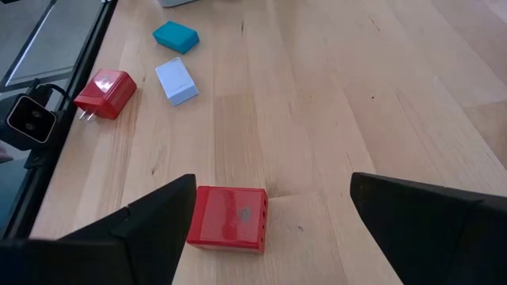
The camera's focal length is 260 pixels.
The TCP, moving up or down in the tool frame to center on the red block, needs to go 65mm down.
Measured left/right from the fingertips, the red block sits 28mm to the left.
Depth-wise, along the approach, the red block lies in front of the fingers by 62mm.
